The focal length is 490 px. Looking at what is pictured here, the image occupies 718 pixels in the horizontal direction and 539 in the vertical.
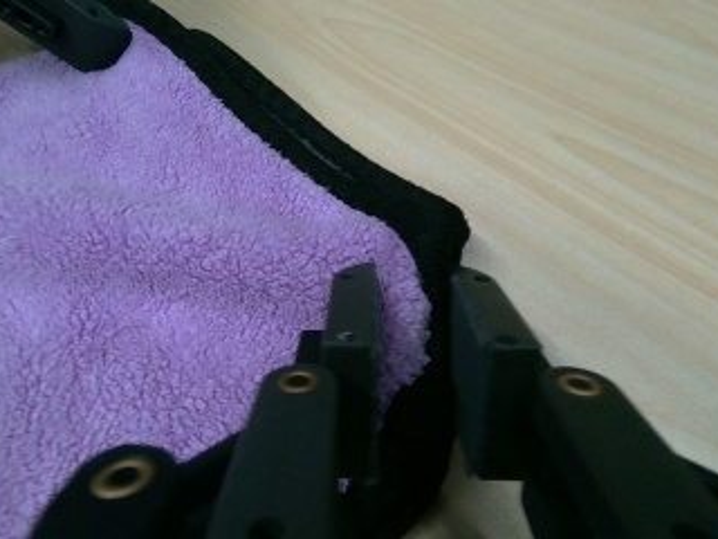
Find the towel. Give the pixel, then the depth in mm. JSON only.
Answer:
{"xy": [111, 259], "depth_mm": 106}

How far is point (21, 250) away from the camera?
111 mm

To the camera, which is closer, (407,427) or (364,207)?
(407,427)

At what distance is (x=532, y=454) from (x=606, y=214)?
84mm

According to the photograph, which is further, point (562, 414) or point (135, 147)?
point (135, 147)

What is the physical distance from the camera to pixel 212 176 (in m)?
0.128

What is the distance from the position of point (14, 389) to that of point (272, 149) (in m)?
0.081

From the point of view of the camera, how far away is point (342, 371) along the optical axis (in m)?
0.071

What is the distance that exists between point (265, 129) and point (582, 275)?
9.4 cm

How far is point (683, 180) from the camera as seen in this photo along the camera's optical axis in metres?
0.132

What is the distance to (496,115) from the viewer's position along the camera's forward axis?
0.497 ft

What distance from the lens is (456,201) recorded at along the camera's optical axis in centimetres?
13.6

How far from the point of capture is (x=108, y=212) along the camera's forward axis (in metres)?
0.113

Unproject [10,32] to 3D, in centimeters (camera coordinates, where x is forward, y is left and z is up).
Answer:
(20.3, 14.6, 9.9)

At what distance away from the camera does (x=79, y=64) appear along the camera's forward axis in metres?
0.164

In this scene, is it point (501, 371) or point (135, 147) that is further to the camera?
point (135, 147)

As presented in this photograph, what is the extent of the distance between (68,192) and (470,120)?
11.5 centimetres

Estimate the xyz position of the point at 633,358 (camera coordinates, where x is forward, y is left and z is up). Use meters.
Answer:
(0.109, -0.062, -0.020)
